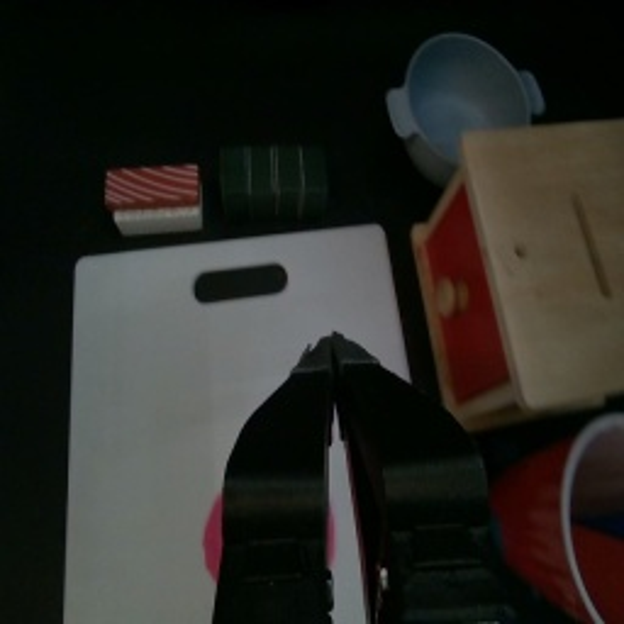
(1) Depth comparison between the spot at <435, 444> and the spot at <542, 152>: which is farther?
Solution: The spot at <542, 152>
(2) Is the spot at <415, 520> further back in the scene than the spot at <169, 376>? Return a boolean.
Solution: False
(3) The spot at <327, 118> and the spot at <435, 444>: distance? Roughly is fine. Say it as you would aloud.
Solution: Thirty-five centimetres
